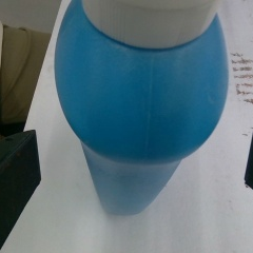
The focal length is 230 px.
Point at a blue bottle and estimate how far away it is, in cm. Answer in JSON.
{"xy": [145, 95], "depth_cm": 5.4}
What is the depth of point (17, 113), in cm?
39.5
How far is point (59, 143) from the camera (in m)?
0.226
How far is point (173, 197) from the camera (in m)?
0.207
